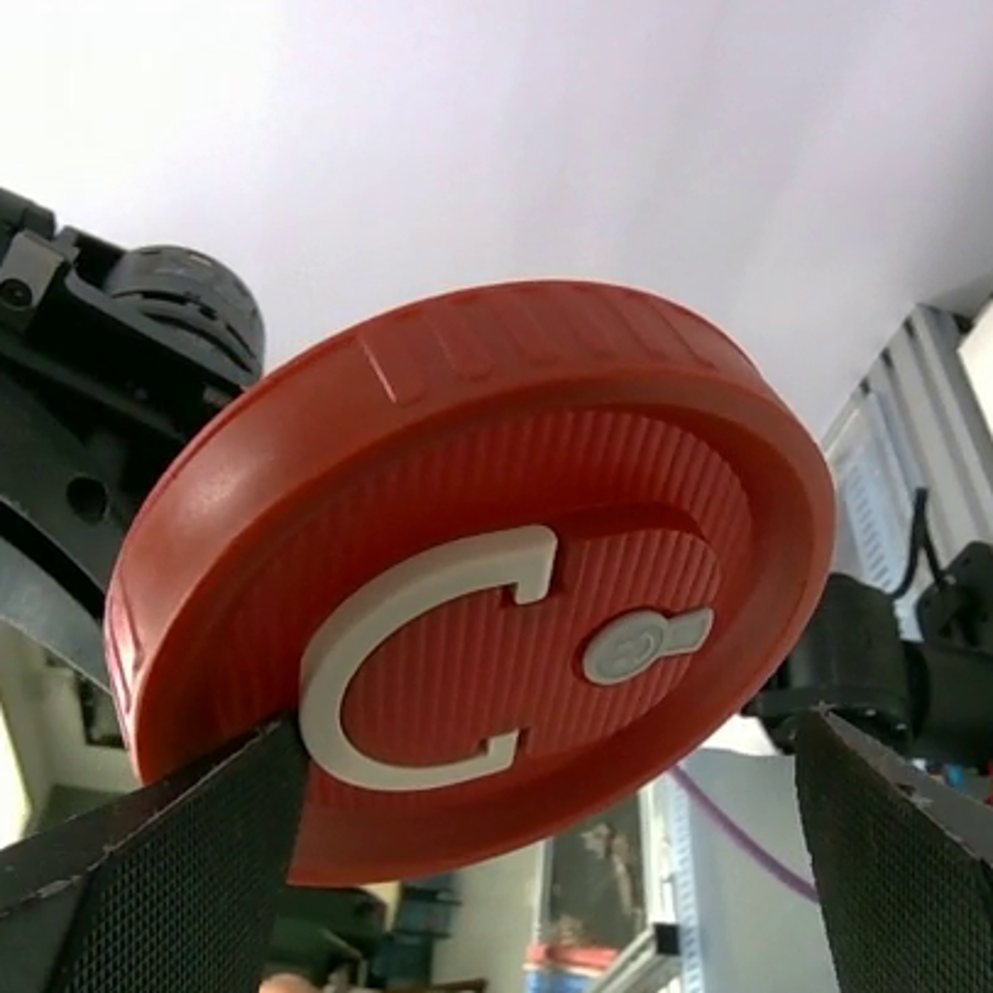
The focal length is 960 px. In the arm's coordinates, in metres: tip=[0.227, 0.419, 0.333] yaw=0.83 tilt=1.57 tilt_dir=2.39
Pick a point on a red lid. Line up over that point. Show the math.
Red lid: at (536, 507)
Where the gripper would land: (548, 717)
Offset right in the image ≈ 0.032 m
Offset up in the image ≈ 0.011 m
Image right, in the arm's axes = (cos(yaw), sin(yaw)) = (cos(0.83), sin(0.83)) = (0.675, 0.738)
Image up, in the arm's axes = (-sin(yaw), cos(yaw)) = (-0.738, 0.675)
Move = offset right × image right + offset up × image up = 0.032 × (0.675, 0.738) + 0.011 × (-0.738, 0.675) = (0.013, 0.031) m
New position = tip + move = (0.227, 0.419) + (0.013, 0.031) = (0.240, 0.450) m
Distance to move = √(0.013² + 0.031²) = 0.034 m
Lined up before moving (within 0.02 m)? 0.034 ≥ 0.02, so no
